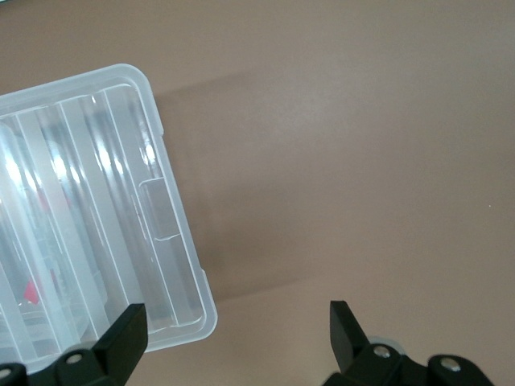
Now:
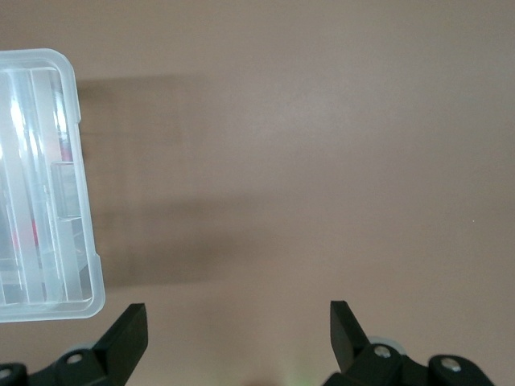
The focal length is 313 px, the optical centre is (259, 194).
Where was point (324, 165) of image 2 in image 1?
[328, 173]
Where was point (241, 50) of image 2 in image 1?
[225, 69]
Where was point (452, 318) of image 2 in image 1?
[483, 310]
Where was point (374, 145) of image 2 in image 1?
[376, 145]
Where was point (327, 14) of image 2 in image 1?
[308, 20]
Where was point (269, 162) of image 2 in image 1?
[271, 179]
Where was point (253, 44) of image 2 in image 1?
[237, 61]
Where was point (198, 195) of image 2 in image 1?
[203, 223]
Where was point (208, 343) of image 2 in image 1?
[235, 371]
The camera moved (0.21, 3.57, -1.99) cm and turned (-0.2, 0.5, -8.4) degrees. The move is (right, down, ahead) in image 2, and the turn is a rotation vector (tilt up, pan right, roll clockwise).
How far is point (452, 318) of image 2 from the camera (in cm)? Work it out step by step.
In image 1: (483, 310)
Lens distortion: small
Corrected for the turn = (483, 310) rotated by (0.2, -0.5, 8.4) degrees = (460, 339)
Parallax in y = 339 - 318 = 21 px
Pixels from centre = 339 - 194 = 145 px
Depth = (focal length · move down - pixels from centre · move ahead) / parallax = (313 · 3.57 - 145 · (-1.99)) / 21 = (1117.41 - (-288.55)) / 21 = 1405.96 / 21 = 67.0 cm
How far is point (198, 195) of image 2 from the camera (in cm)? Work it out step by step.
In image 1: (203, 223)
Lens distortion: small
Corrected for the turn = (203, 223) rotated by (0.2, -0.5, 8.4) degrees = (197, 213)
Parallax in y = 213 - 195 = 18 px
Pixels from centre = 213 - 194 = 19 px
Depth = (focal length · move down - pixels from centre · move ahead) / parallax = (313 · 3.57 - 19 · (-1.99)) / 18 = (1117.41 - (-37.81)) / 18 = 1155.22 / 18 = 64.2 cm
